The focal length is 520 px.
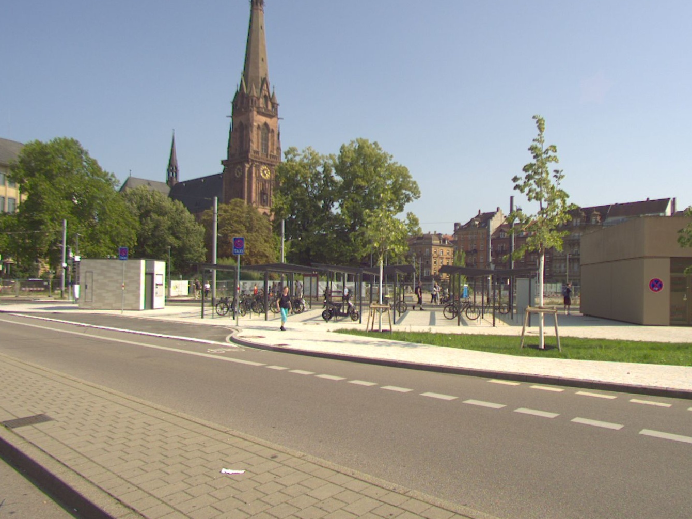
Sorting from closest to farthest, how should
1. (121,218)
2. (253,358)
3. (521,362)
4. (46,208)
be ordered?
(521,362), (253,358), (46,208), (121,218)

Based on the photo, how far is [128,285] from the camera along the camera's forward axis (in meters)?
29.4

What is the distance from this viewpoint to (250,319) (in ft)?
79.8

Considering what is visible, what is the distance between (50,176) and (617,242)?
7126 centimetres

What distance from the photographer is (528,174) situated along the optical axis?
42.8 ft

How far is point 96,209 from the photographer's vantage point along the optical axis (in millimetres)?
71199

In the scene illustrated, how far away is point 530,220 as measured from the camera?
542 inches

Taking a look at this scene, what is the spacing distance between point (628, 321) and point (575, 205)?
12.8m

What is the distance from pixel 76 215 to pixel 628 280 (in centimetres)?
6889

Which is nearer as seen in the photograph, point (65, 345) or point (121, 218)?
point (65, 345)

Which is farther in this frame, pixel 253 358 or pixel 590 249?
pixel 590 249

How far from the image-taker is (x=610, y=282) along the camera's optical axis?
25.1m

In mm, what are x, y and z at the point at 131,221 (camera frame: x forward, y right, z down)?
(75335, -30498, -5203)

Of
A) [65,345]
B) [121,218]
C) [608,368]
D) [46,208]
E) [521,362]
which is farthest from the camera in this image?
[121,218]

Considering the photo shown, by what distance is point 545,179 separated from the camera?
41.6 ft

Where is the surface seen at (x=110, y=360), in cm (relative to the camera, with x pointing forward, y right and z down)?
(1004, -449, 189)

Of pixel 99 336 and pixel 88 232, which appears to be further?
pixel 88 232

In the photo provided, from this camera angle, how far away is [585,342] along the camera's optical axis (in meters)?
17.3

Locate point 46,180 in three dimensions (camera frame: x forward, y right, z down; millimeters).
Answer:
(71505, -40139, -10269)

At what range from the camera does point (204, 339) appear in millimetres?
14828

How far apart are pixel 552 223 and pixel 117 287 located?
2462 cm

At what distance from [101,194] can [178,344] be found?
6457 cm

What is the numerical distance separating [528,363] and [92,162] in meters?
77.0
